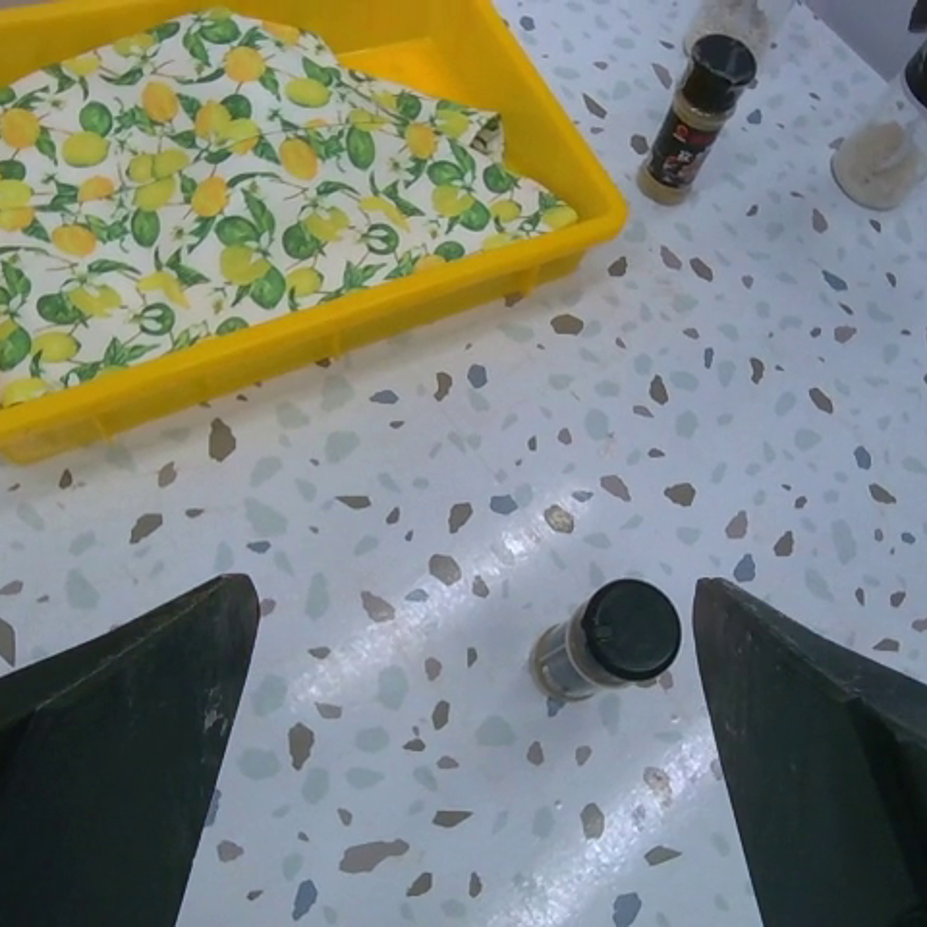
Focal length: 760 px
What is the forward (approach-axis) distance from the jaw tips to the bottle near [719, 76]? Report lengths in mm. 380
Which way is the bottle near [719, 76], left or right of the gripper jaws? right
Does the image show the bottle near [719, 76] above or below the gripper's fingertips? above
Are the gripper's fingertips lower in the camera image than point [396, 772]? no
